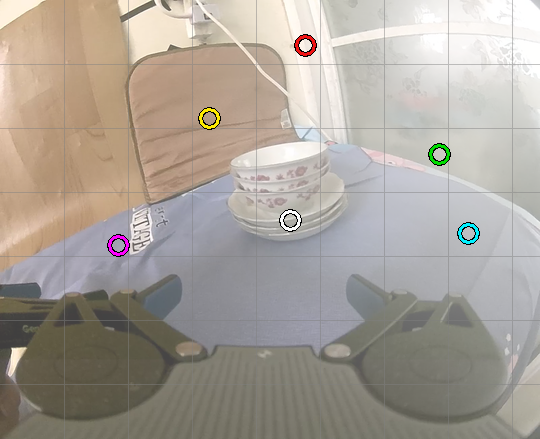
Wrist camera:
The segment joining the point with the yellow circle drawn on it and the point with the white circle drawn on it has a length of 394 millimetres.
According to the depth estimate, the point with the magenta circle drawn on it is 304 millimetres from the camera.
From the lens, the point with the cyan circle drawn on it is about 181 millimetres away.
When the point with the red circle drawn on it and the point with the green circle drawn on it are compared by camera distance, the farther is the point with the red circle drawn on it.
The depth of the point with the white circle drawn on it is 210 millimetres.
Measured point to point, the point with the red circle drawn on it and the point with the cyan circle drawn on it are 577 millimetres apart.
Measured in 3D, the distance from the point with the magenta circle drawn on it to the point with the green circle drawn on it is 604 millimetres.
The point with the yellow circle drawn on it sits 510 millimetres from the camera.
